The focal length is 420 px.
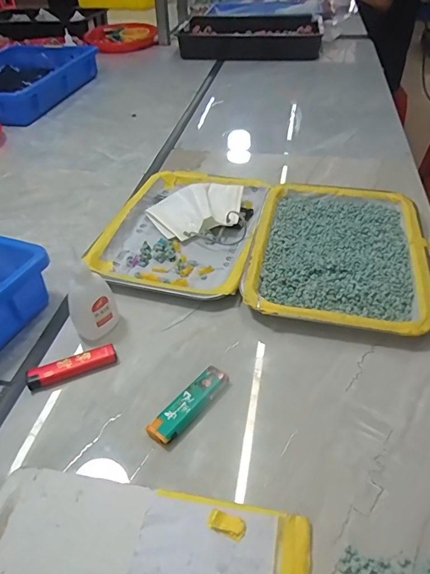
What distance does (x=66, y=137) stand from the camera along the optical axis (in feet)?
2.653

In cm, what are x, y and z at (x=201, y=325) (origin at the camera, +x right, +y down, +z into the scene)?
(-1.3, 3.9, 42.8)

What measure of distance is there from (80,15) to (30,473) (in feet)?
4.988

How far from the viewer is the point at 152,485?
0.305 metres

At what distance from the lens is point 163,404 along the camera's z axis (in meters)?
0.357

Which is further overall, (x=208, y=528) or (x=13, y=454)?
(x=13, y=454)

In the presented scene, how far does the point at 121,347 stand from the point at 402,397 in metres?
0.254

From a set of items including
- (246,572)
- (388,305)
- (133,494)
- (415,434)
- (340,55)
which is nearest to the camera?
(246,572)

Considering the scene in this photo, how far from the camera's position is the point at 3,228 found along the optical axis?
1.858 feet

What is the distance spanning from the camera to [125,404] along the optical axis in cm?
36.0

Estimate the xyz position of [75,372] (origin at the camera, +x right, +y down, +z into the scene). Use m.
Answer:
(-0.124, 0.076, 0.378)

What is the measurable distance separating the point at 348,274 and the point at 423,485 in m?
0.223

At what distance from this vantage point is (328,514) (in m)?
0.290

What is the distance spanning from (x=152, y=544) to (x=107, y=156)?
0.623 metres

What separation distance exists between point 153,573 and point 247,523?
66 mm

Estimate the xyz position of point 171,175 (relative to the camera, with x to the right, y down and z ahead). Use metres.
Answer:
(-0.066, -0.169, 0.643)

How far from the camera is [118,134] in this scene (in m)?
0.815

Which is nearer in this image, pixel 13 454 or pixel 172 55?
pixel 13 454

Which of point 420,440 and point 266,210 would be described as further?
point 266,210

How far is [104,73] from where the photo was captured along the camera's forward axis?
112.6cm

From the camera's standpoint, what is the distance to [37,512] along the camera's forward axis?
0.294 m

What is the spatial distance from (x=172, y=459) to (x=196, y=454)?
0.059 ft

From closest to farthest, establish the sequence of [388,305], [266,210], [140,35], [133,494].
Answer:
[133,494], [388,305], [266,210], [140,35]
